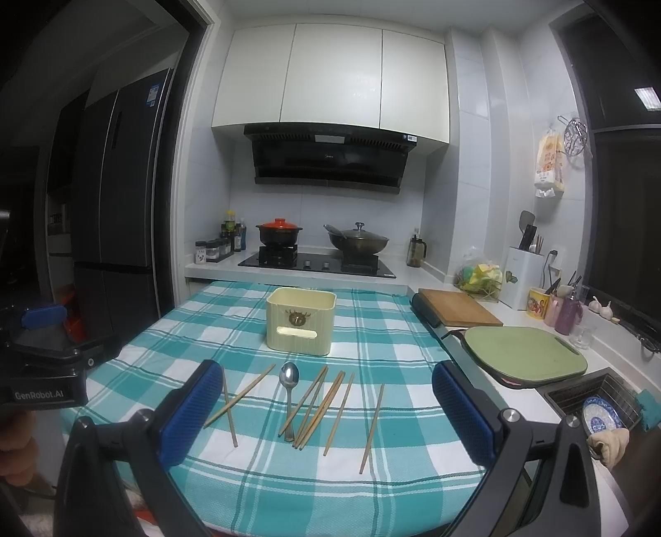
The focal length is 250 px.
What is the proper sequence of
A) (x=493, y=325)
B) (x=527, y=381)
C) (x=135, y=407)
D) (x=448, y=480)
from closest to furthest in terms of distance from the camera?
(x=448, y=480)
(x=135, y=407)
(x=527, y=381)
(x=493, y=325)

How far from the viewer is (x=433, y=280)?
46.35 inches

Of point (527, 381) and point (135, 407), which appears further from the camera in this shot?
point (527, 381)

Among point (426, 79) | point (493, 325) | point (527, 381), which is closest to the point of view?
point (527, 381)

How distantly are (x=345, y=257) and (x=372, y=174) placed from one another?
51.9 centimetres

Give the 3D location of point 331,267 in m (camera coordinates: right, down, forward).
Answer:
(0.023, -0.089, 1.244)

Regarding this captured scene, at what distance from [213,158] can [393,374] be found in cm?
135.5

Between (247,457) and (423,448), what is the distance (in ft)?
0.91

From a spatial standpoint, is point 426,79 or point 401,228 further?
point 401,228

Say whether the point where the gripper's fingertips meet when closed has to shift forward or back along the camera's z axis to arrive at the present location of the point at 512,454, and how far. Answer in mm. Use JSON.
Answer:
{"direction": "back", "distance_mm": 82}

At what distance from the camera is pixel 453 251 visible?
1.10 meters

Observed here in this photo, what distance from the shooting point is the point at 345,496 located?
24.7cm

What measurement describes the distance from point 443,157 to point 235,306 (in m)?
1.27

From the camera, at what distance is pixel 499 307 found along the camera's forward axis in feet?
2.81

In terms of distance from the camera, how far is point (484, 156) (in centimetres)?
95.6

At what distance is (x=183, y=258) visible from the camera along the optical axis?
41.15 inches

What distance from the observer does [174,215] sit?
93.6 cm

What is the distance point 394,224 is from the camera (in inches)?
61.35

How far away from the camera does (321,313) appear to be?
22.40 inches

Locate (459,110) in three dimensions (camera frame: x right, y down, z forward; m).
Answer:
(0.658, -0.871, 0.904)

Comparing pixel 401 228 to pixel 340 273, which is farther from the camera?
pixel 401 228

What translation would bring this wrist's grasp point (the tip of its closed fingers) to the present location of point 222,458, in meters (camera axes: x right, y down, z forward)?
(-0.152, 0.214, 0.153)

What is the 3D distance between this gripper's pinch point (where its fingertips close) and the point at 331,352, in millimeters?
505

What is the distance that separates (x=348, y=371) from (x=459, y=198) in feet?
3.18

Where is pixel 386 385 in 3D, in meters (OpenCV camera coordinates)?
(0.128, 0.212, 0.500)

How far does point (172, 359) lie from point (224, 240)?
91.6 cm

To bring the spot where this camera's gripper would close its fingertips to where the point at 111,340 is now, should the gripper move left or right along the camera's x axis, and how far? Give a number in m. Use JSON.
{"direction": "left", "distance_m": 0.150}
